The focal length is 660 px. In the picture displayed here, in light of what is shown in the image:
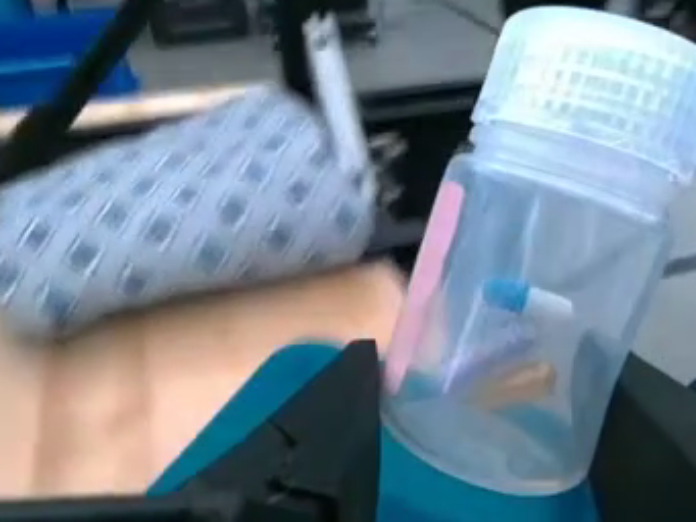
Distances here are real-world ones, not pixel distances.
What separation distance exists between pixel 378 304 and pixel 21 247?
192mm

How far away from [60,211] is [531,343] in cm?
34.8

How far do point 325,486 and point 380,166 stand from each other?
543 mm

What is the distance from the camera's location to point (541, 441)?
0.083 meters

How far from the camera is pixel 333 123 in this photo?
509 millimetres

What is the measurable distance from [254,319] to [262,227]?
0.052 m

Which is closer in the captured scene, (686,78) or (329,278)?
(686,78)

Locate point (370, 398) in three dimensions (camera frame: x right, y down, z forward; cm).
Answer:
(0.3, 1.8, 8.7)

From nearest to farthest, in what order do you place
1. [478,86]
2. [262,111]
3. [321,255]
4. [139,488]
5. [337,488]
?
[337,488], [139,488], [321,255], [262,111], [478,86]

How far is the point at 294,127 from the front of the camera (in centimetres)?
42.7

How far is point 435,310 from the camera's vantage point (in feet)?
0.284

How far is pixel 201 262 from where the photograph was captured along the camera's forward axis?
0.368 meters

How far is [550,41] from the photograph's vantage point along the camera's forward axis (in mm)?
80

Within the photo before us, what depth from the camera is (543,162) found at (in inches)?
3.10

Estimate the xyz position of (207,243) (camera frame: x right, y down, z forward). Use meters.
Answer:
(-0.075, -0.009, 0.367)

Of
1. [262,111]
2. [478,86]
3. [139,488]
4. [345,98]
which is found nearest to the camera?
[139,488]

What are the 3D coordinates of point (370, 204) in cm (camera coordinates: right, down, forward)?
(1.4, -3.4, 39.9)

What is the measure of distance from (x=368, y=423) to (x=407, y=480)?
0.203m

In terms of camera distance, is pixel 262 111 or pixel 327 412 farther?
pixel 262 111

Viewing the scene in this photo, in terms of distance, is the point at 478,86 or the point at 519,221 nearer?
the point at 519,221

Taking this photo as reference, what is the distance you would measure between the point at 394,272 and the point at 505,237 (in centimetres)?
33.4

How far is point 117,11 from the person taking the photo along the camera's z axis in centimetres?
49.7

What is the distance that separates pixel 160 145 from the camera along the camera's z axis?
43.3cm
